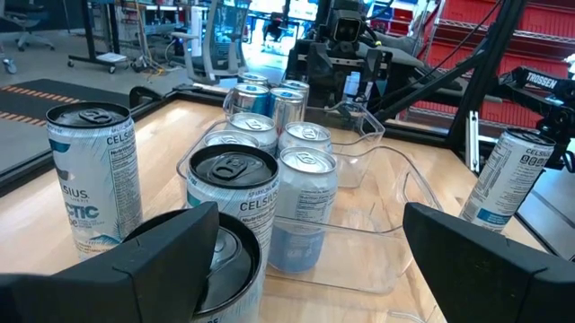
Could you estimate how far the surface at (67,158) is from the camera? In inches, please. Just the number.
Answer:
8.7
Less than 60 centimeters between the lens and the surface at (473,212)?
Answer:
Yes
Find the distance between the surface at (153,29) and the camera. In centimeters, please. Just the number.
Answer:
432.9
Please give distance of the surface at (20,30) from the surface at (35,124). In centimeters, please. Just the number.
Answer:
322.6
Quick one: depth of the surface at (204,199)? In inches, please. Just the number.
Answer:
6.5
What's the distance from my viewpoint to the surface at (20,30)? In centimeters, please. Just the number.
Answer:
437.3
